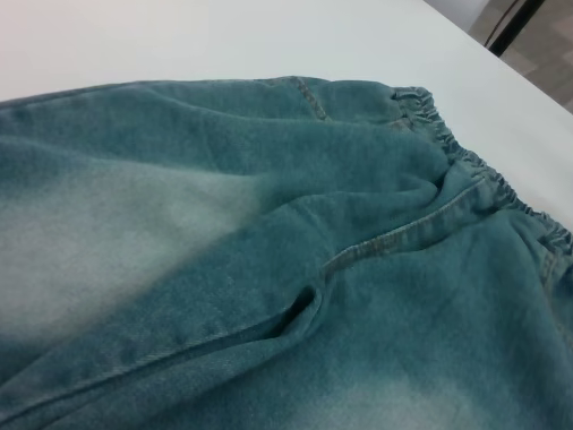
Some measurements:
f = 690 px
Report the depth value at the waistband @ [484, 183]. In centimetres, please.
49.5
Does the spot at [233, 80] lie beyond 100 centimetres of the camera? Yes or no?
no
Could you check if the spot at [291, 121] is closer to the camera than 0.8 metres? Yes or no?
yes
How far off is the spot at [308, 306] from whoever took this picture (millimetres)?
328
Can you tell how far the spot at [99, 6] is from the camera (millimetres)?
496
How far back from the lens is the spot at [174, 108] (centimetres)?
41.5
